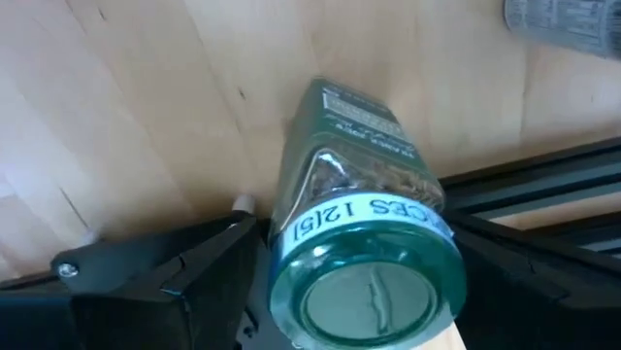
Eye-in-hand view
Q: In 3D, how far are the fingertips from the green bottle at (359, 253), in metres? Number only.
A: 0.042
